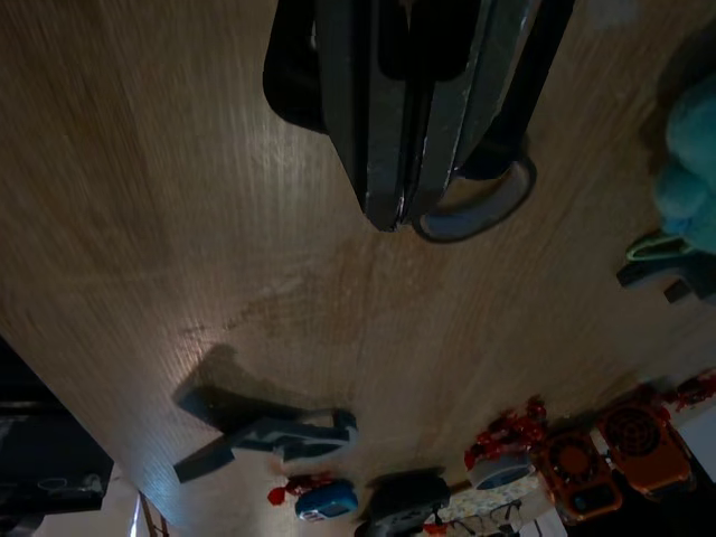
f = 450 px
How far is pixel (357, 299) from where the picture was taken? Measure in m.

0.226

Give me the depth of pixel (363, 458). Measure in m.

0.415

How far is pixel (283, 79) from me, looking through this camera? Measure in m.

0.080

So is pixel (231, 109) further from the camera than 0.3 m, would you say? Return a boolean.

false

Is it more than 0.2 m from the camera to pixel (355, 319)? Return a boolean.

true

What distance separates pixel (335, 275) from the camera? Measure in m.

0.208

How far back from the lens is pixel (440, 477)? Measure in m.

0.515

